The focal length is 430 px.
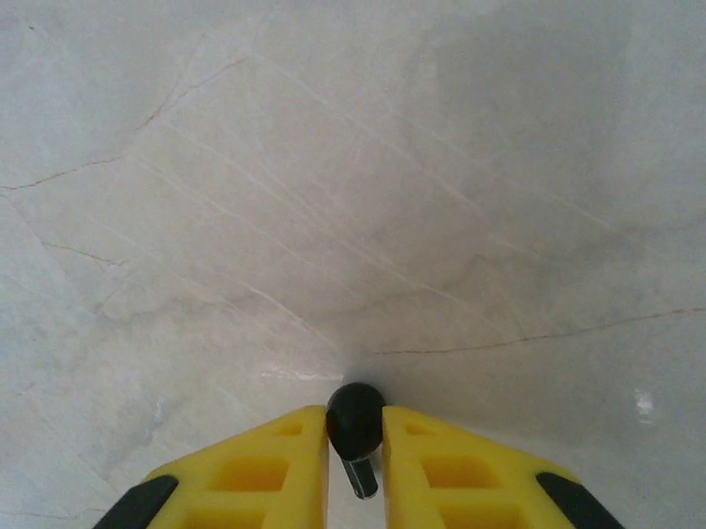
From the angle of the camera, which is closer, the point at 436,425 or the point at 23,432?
the point at 436,425

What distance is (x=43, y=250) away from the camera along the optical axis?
0.120 metres

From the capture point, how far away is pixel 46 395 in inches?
5.73

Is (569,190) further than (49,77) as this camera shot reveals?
No

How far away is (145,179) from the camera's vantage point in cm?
9.9

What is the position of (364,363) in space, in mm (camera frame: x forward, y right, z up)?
(98, 4, -22)

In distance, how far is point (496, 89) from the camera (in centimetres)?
7.0

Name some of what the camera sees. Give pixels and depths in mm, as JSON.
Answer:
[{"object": "black earbud", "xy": [355, 414], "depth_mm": 93}, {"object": "pale table", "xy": [331, 165], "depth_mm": 84}]

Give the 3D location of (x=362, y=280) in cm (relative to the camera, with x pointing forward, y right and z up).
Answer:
(9.1, 0.3, -0.3)

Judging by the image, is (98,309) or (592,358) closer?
(592,358)

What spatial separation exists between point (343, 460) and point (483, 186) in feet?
0.228

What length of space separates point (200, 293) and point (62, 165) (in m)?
0.047

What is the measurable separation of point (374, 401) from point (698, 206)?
69 millimetres

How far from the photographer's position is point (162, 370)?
121 mm

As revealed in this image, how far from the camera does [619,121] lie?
66 mm

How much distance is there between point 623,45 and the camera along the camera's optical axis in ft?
0.206

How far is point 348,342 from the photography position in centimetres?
9.7

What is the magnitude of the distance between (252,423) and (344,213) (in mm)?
67
